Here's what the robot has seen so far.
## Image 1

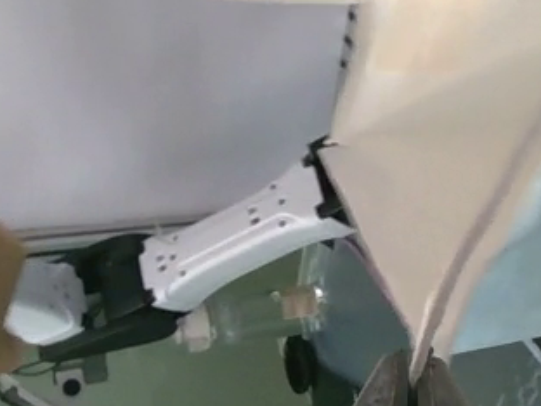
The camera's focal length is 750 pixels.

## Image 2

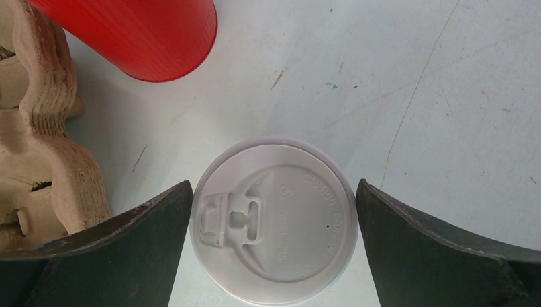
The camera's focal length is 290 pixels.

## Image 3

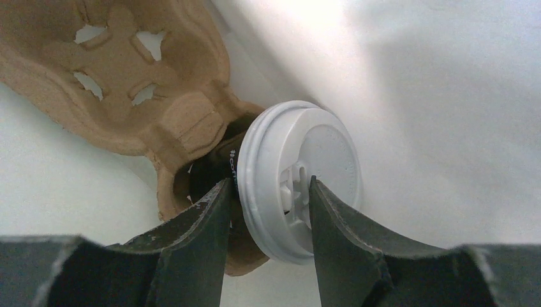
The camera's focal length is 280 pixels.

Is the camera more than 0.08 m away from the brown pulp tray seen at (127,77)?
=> yes
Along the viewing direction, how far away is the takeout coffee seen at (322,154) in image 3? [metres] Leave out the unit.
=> 0.157
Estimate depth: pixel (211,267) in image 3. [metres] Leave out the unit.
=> 0.092
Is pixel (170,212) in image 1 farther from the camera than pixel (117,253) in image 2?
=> yes
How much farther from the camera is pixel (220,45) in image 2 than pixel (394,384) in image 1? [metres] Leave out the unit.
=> 0.147
